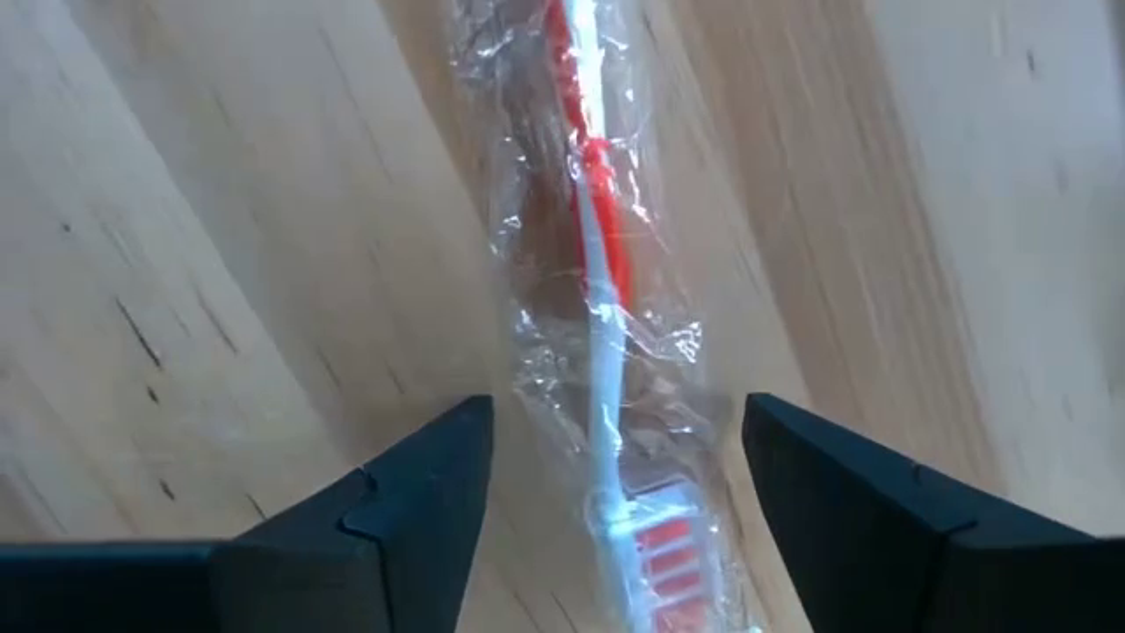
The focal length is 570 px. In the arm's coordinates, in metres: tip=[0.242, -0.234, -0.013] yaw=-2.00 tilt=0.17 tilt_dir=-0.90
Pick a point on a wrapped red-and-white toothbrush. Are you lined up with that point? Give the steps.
Wrapped red-and-white toothbrush: pixel (598, 334)
Going straight down, the gripper lands at: (629, 413)
Error right in the image ≈ -0.007 m
Error up in the image ≈ 0.018 m
Image right, in the arm's axes = (cos(yaw), sin(yaw)) = (cos(-2.00), sin(-2.00)) = (-0.416, -0.909)
Image up, in the arm's axes = (-sin(yaw), cos(yaw)) = (0.909, -0.416)
Move = error right × image right + error up × image up = -0.007 × (-0.416, -0.909) + 0.018 × (0.909, -0.416) = (0.019, -0.001) m
Target = tip + move = (0.242, -0.234) + (0.019, -0.001) = (0.261, -0.235) m
Length of the move = √(0.019² + (-0.001)²) = 0.019 m
Lined up (within 0.02 m)? 0.019 < 0.02, so yes
